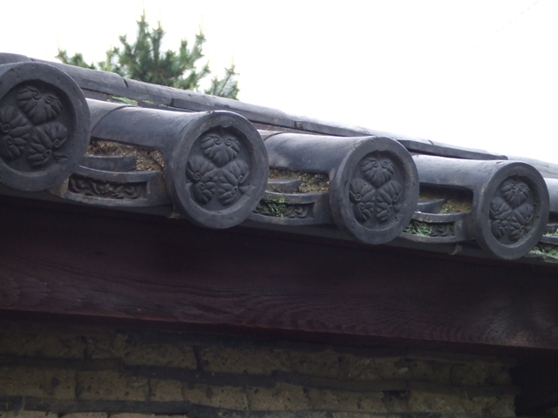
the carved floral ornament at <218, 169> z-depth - 1.52 metres
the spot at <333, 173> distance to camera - 1.61 metres
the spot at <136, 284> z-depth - 1.69 metres
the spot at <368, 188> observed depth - 1.63 metres
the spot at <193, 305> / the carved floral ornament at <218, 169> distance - 0.29 metres
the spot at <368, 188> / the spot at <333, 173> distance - 0.05 metres
